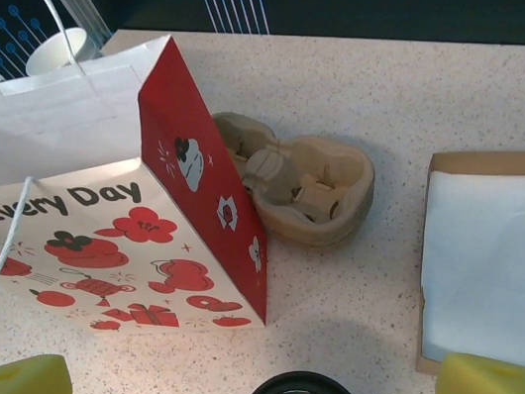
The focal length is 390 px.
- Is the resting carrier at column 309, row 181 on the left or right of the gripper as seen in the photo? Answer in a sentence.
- Compared with the jaws, the resting carrier at column 309, row 181 is off to the right.
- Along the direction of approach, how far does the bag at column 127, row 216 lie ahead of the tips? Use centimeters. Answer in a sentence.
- The bag at column 127, row 216 lies ahead of the gripper tips, along the gripper axis, by 14.6 centimeters.
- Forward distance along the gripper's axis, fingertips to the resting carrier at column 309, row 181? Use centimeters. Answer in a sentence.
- The approach-axis offset between the TCP and the resting carrier at column 309, row 181 is 33.1 centimeters.
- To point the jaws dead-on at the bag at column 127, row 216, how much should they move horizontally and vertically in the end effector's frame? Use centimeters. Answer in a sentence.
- Aligning the claw with the bag at column 127, row 216 in the gripper's frame takes 7.4 centimeters to the left and 2.5 centimeters down.
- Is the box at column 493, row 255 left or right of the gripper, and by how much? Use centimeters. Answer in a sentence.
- To be in line with the box at column 493, row 255, the fingertips should slide 22.2 centimeters to the right.
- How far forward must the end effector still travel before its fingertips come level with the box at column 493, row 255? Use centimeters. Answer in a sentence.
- To be level with the box at column 493, row 255, the gripper must still advance 23.5 centimeters.
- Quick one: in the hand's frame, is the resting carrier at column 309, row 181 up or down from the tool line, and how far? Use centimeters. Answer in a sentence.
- For the arm to point straight at the resting carrier at column 309, row 181, its up/down shift in the gripper's own frame is 6.7 centimeters down.
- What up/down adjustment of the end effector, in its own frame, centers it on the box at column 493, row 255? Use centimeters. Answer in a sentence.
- The gripper's vertical error to the box at column 493, row 255, expressed in its own frame, is 10.3 centimeters down.
